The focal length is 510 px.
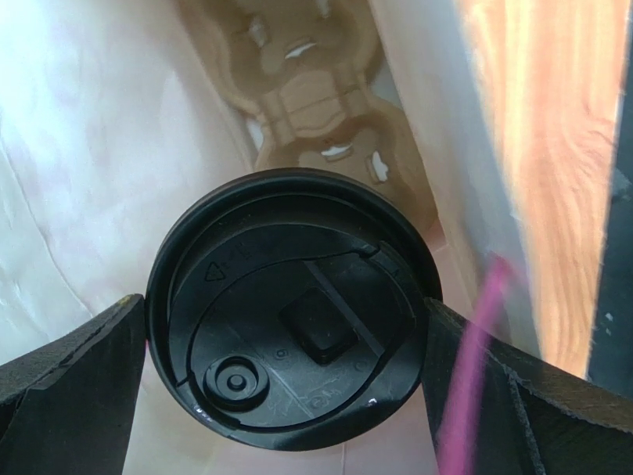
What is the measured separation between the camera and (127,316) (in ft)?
0.406

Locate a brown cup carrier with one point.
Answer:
(308,91)

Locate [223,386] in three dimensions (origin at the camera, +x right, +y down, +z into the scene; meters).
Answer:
(-0.026, 0.042, 0.139)

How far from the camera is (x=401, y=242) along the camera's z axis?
0.456 feet

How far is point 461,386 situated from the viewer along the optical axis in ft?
0.372

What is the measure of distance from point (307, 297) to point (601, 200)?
279 mm

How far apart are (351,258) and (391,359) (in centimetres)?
3.2

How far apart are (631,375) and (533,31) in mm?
254

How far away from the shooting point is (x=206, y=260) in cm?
12.8

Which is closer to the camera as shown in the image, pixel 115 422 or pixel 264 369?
pixel 115 422

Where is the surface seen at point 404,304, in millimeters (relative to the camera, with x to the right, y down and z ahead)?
(23, 18, 135)

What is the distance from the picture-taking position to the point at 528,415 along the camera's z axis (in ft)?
0.274

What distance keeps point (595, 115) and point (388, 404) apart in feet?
0.858

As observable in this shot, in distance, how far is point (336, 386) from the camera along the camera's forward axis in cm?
14.1

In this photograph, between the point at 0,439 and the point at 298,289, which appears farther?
the point at 298,289

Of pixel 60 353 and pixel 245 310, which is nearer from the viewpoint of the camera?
pixel 60 353

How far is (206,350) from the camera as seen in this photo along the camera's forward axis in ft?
0.445

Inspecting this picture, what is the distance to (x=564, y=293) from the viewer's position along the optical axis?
36.4cm
